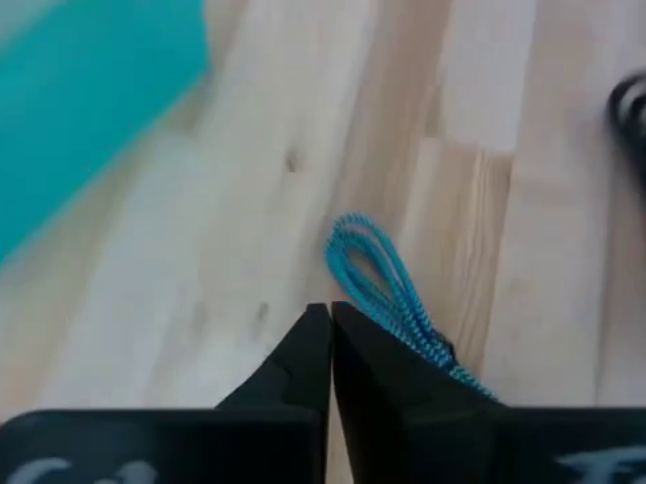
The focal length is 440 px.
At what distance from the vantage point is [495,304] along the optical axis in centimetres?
19.2

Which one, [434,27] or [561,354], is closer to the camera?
[561,354]

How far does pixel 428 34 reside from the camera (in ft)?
0.78

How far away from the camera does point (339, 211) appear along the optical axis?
0.673 feet

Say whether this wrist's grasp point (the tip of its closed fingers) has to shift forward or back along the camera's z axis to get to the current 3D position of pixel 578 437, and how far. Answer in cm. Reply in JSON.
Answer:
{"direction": "back", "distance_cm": 7.3}

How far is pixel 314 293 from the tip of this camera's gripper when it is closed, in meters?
0.08

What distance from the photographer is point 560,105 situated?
0.23 m

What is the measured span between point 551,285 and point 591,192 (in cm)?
5.0

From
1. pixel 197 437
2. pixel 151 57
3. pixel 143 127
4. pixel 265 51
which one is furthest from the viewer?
pixel 265 51

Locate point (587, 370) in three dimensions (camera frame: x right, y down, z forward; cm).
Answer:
(10.7, 5.2, 18.4)

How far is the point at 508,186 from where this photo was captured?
21.0cm

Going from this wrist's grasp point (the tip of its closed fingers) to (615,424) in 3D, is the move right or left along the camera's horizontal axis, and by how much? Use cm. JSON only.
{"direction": "right", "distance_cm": 2.2}

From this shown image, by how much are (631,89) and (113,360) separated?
0.878 feet

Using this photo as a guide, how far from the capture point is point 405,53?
0.23 meters

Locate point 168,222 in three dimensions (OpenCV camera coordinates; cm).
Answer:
(-7.4, -0.9, 20.2)

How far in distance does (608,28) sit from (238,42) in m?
0.20

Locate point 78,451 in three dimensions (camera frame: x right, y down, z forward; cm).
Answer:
(-2.0, 1.7, 3.4)

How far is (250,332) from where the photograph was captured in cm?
18.6

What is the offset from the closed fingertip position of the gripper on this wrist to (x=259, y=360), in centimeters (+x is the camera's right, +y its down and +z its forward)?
(-2.9, 3.0, 7.3)

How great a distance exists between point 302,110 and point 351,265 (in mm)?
85

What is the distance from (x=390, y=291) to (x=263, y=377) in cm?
13.2

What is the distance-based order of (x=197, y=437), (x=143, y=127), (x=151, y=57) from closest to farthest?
1. (x=197, y=437)
2. (x=151, y=57)
3. (x=143, y=127)

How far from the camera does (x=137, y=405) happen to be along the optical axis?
6.92 inches

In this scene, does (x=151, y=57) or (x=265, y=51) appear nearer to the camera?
(x=151, y=57)

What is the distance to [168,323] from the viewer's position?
0.613 ft

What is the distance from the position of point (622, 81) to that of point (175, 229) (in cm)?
22.4

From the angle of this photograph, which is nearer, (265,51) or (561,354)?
(561,354)
